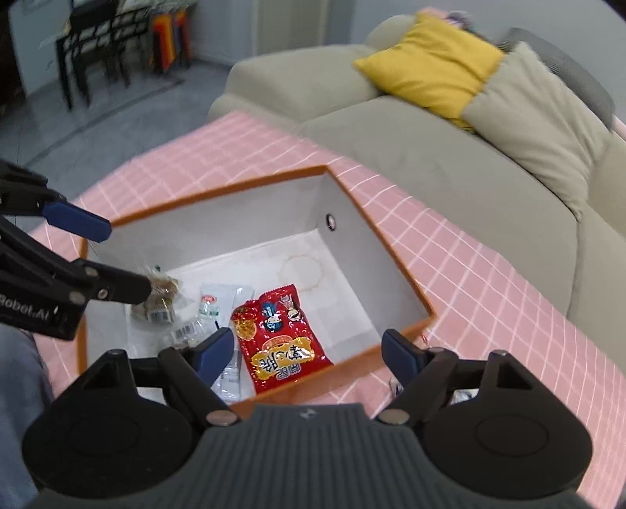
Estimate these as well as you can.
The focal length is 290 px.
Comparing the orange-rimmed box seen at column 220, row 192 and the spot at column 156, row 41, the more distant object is the spot at column 156, row 41.
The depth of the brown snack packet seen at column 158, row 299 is thirty centimetres.
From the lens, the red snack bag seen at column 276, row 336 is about twenty-nine centimetres away.
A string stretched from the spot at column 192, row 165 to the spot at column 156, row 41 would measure two hundred eighteen centimetres.
